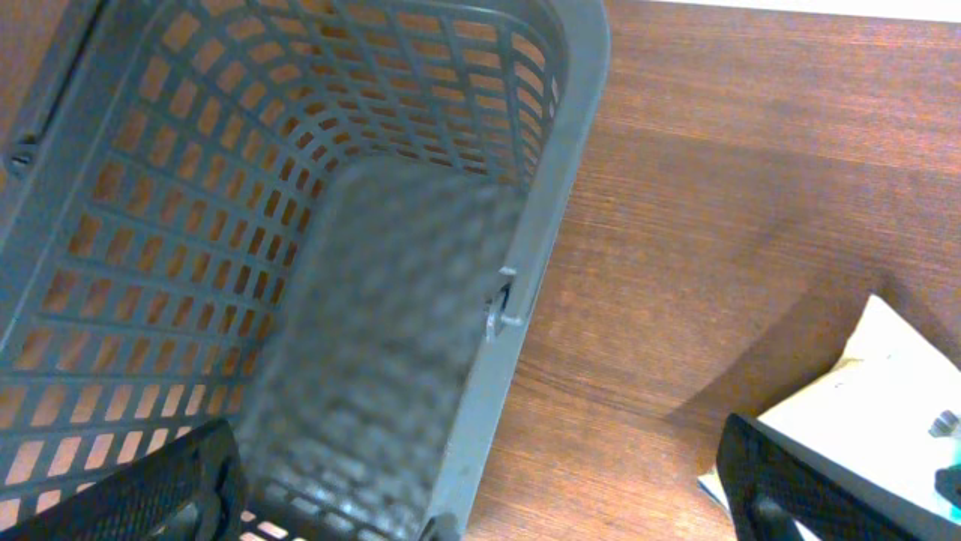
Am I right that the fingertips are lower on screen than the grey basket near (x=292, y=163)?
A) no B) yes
B)
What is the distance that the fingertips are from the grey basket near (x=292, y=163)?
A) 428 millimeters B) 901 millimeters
A)
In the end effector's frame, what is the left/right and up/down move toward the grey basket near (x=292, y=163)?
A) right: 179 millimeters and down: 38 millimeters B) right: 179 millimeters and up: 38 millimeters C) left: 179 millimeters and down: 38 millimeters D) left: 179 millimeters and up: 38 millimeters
C)
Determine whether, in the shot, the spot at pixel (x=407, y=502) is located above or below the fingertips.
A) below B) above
A)
